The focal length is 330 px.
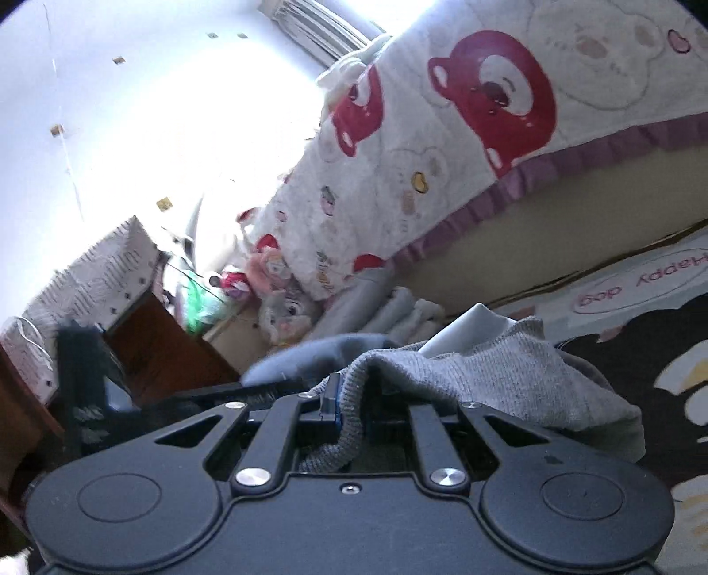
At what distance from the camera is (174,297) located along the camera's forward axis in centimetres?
103.1

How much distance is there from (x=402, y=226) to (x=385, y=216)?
47mm

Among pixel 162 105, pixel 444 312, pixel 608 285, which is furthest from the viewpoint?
pixel 162 105

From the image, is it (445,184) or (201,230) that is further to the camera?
(201,230)

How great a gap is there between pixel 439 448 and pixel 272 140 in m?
2.081

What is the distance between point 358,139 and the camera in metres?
0.648

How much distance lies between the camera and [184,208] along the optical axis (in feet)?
4.676

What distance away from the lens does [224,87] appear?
1735 millimetres

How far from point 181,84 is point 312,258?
1.766 meters

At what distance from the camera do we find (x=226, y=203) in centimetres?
136.5

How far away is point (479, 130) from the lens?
463 millimetres

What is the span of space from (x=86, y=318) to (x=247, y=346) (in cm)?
58.8

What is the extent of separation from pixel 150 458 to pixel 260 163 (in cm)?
187.7

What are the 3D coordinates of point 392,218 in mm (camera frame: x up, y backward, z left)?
(188, -698, -80)

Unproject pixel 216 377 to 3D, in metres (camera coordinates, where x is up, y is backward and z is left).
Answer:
(-0.193, -0.810, 0.373)

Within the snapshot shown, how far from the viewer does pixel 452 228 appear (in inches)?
24.46

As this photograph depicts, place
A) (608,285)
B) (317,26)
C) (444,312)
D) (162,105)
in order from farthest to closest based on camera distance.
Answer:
(317,26), (162,105), (444,312), (608,285)

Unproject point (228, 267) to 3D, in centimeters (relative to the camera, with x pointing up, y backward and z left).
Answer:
(14.6, -121.1, 49.4)

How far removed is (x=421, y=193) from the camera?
0.615 m

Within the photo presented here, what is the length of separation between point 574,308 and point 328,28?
267.0cm

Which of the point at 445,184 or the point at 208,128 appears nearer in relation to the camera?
the point at 445,184

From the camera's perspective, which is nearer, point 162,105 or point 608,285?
point 608,285

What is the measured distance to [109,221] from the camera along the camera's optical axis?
1.188 meters
